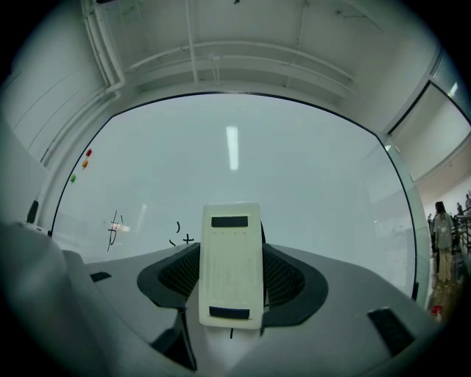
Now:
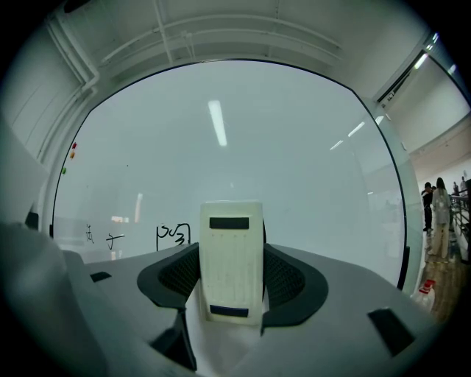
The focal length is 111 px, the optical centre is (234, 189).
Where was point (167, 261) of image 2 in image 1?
on the gripper
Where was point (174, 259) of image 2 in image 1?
on the gripper
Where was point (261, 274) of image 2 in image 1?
on the gripper
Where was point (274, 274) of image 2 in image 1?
on the gripper
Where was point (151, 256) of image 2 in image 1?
on the gripper
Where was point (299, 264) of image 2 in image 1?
on the gripper
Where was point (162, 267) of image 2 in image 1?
on the gripper
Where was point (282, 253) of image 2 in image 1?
on the gripper
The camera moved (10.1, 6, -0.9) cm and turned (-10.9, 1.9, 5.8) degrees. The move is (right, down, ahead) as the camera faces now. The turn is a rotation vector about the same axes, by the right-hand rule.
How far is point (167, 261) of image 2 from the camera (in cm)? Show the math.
Match in image 1: it moves with the camera, so can't triangulate
Depth ≈ 5.6 cm
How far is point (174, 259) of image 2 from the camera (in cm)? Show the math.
Match in image 1: it moves with the camera, so can't triangulate
Depth ≈ 5.9 cm
